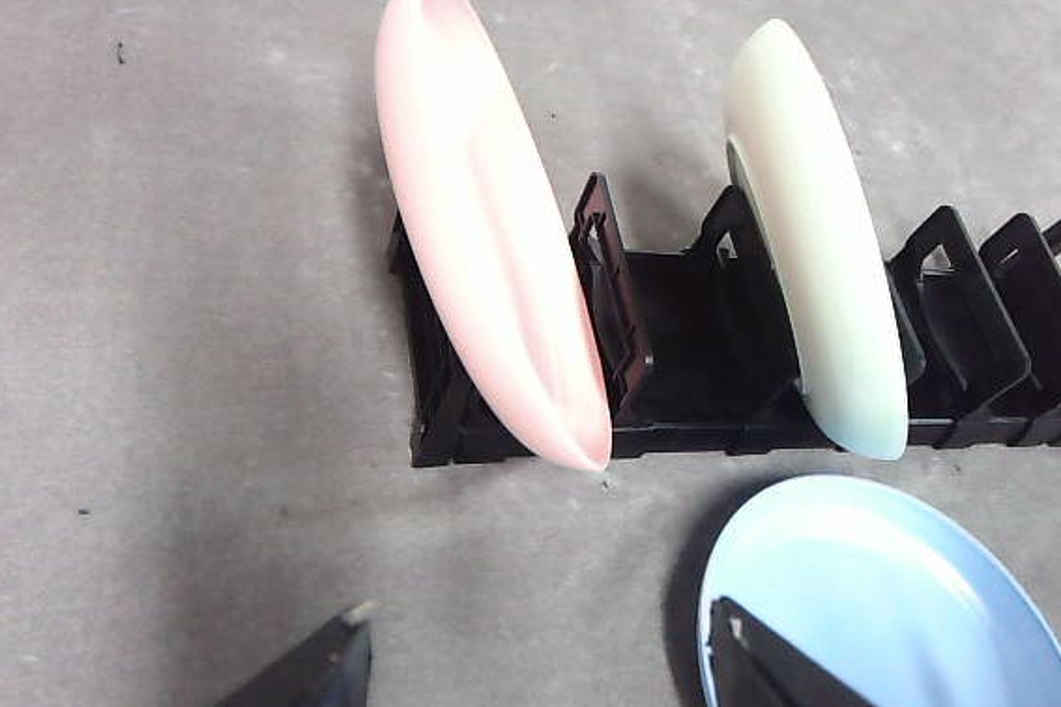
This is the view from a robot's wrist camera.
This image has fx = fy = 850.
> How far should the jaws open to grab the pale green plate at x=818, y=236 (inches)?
1.6 inches.
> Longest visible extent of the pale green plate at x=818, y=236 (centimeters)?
17.5 centimeters.
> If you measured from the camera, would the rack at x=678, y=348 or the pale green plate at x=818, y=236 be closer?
The pale green plate.
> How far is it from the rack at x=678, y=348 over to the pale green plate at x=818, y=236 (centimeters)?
14.9 centimeters.
